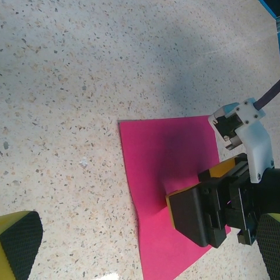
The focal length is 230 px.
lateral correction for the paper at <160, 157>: 13mm to the right.
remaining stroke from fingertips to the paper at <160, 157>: 168mm.
